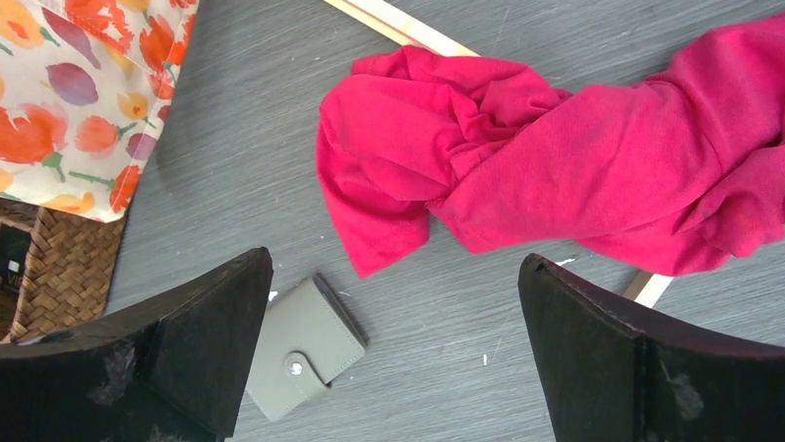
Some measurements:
- In which direction, left or right, would the crumpled pink cloth @ (579, 157) need to slide to be horizontally centred in this wrist-camera image?
- left
- camera fixed. does the floral bag @ (78, 88) move left or right to get centred horizontally?
- right
- Which direction on screen, down or up, brings the floral bag @ (78, 88) to the crumpled pink cloth @ (579, 157)?
- down
- If the gripper moves 9 inches forward, will its fingertips overshoot the floral bag @ (78, 88)?
- yep
